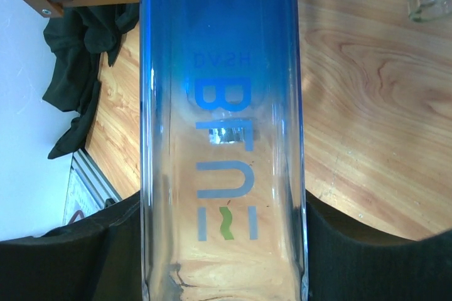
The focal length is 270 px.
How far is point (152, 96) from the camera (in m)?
0.09
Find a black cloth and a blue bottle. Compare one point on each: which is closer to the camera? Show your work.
Black cloth: at (83, 34), depth ~ 48.4 cm
Blue bottle: at (225, 248), depth ~ 8.8 cm
Compare the depths: 8.8 < 48.4
Answer: blue bottle
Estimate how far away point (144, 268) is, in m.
0.09
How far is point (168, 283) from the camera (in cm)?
8.9
